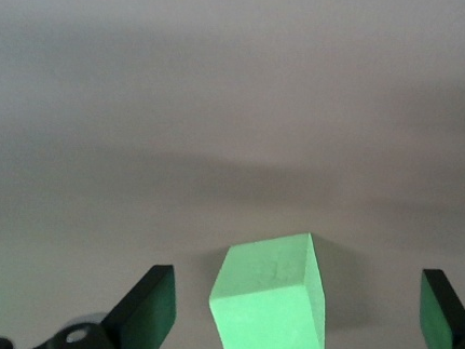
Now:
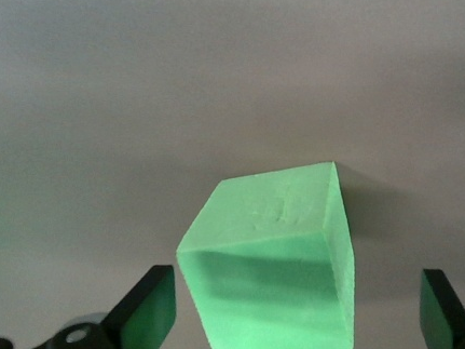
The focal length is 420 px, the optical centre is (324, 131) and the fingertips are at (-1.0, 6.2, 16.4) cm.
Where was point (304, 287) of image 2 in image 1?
[291, 322]
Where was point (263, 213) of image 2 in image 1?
[264, 272]
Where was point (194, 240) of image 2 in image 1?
[220, 291]
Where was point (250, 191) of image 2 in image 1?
[253, 256]
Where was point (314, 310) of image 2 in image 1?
[298, 337]
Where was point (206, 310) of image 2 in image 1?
[227, 340]
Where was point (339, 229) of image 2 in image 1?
[314, 282]
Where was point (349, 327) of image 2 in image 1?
[320, 347]
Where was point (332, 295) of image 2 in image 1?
[309, 326]
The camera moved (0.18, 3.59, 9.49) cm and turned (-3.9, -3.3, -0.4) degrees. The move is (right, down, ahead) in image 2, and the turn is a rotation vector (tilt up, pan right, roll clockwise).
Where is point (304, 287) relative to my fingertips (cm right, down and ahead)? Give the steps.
Same point in image 1: (291, 322)
Lens distortion: small, but the parallax is too slight for a reliable depth
Depth ≈ 15.6 cm
Right of the camera = (x - centre x) · depth / focal length = (304 - 324) · 15.6 / 420 = -0.7 cm
Down from the camera = (y - centre y) · depth / focal length = (287 - 131) · 15.6 / 420 = 5.8 cm
Offset = (right, down, depth) - fingertips = (-0.7, 5.8, 15.6) - (-1.0, 6.2, 16.4) = (0.3, -0.4, -0.8) cm
Between the fingers? yes
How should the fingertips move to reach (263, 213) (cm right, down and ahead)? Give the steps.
Same point in image 1: (264, 272)
Lens distortion: small
Without the rotation = (264, 272) rotated by (3.9, 3.3, 0.4) degrees = (289, 240)
Shift in y = 240 - 213 = 27 px
Pixels from centre = 240 - 131 = 109 px
Depth = (focal length · move down - pixels from centre · move ahead) / shift = (420 · 3.59 - 109 · 9.49) / 27 = (1507.8 - 1034.41) / 27 = 473.39 / 27 = 17.5 cm
Right of the camera = (x - centre x) · depth / focal length = (263 - 324) · 17.5 / 420 = -2.5 cm
Down from the camera = (y - centre y) · depth / focal length = (213 - 131) · 17.5 / 420 = 3.4 cm
Offset = (right, down, depth) - fingertips = (-2.5, 3.4, 17.5) - (-1.0, 6.2, 16.4) = (-1.5, -2.8, 1.1) cm
Between the fingers? no
